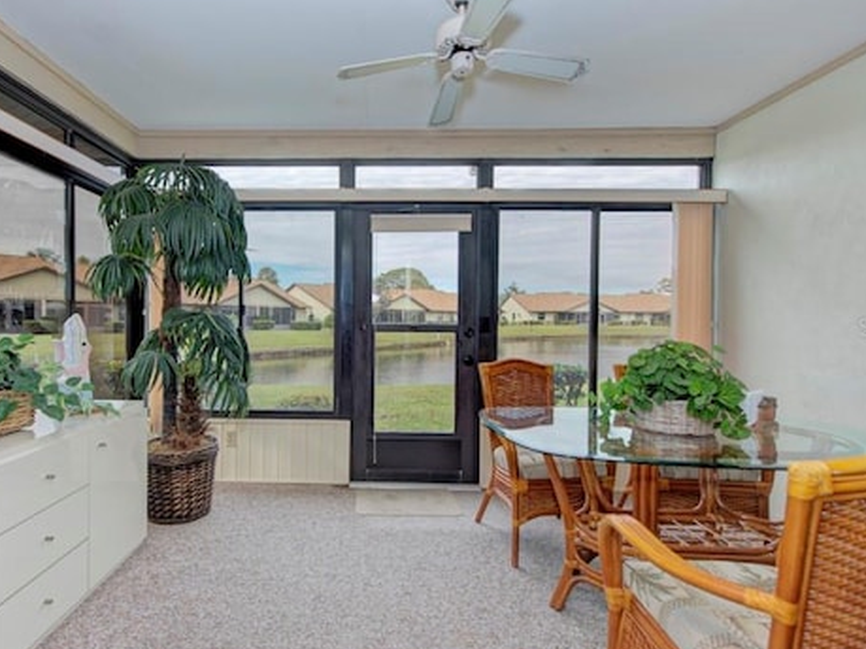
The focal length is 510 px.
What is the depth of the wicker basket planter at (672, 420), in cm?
209.8
